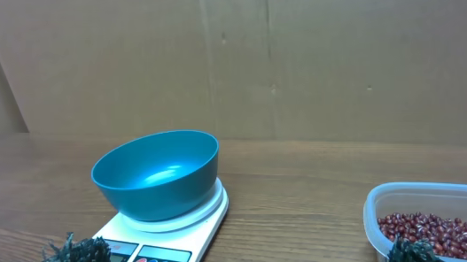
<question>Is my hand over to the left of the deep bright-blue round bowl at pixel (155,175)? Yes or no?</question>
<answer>no</answer>
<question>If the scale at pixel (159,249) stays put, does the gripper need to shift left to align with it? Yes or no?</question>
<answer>yes</answer>
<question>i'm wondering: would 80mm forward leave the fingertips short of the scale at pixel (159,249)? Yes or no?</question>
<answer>yes</answer>
